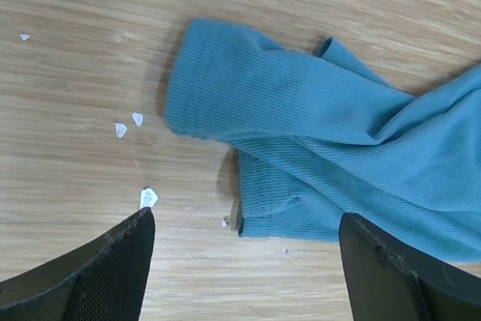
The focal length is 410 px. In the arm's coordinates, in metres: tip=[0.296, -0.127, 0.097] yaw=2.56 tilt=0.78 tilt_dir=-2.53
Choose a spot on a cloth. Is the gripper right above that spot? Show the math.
Cloth: pixel (470, 169)
Where the gripper would land: (197, 178)
Offset right in the picture ≈ 0.175 m
Offset up in the picture ≈ 0.000 m
Picture right, in the arm's axes = (cos(yaw), sin(yaw)) = (cos(2.56), sin(2.56)) = (-0.836, 0.549)
Picture up, in the arm's axes = (-sin(yaw), cos(yaw)) = (-0.549, -0.836)
Move = offset right × picture right + offset up × picture up = 0.175 × (-0.836, 0.549) + 0.000 × (-0.549, -0.836) = (-0.146, 0.096) m
Goal = tip + move = (0.296, -0.127) + (-0.146, 0.096) = (0.150, -0.031) m
Length of the move = √((-0.146)² + 0.096²) = 0.175 m
Lined up (within 0.02 m)? 0.175 ≥ 0.02, so no
